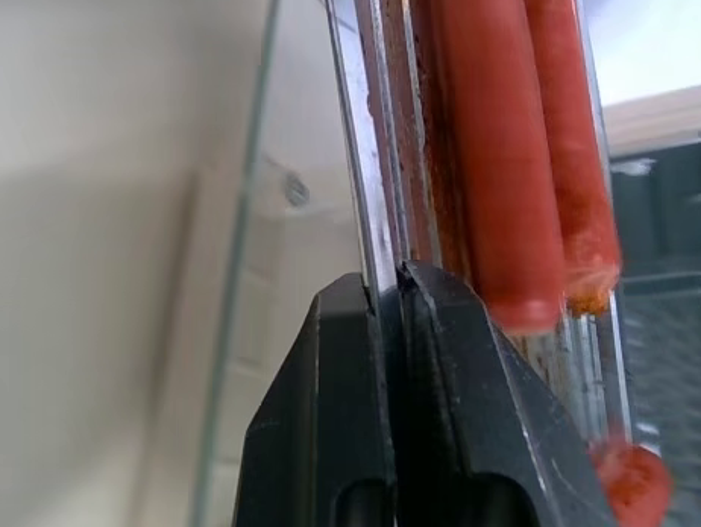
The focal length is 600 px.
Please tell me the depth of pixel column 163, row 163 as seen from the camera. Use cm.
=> About 17.9 centimetres
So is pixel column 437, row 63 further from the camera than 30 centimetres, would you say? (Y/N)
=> N
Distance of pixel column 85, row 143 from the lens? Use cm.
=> About 15.9 centimetres
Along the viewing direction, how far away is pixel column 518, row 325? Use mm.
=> About 128 millimetres
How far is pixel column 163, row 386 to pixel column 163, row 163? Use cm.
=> About 6.6 centimetres
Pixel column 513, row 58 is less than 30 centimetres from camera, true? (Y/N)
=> Y
